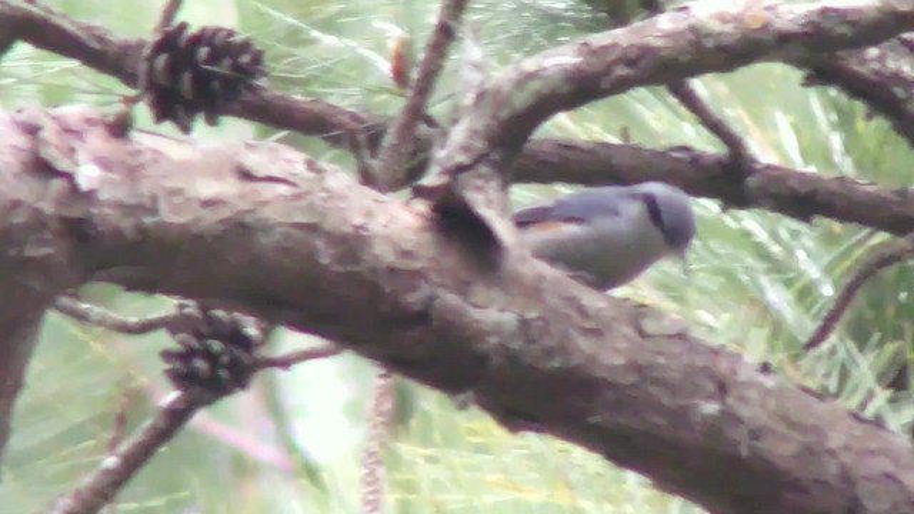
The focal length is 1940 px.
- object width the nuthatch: 2.0 inches.
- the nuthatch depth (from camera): 38.2 inches.
